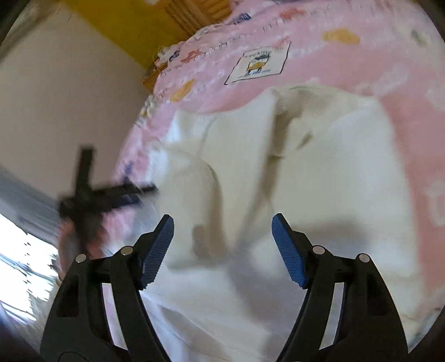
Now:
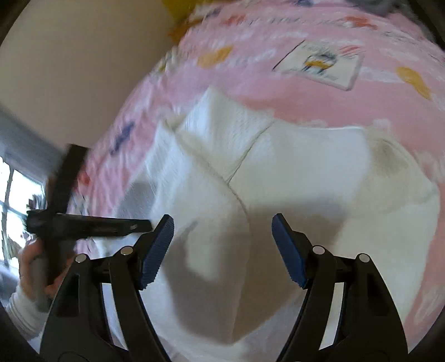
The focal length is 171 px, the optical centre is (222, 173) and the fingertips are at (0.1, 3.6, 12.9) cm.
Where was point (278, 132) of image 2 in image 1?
[221, 118]
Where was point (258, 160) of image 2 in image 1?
[212, 140]
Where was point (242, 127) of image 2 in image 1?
[200, 124]
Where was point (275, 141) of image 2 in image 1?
[219, 124]
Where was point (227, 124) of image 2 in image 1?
[191, 127]
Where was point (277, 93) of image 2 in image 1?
[228, 99]
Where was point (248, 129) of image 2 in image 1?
[204, 124]
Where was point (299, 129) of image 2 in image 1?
[235, 110]
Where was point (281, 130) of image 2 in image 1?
[223, 116]
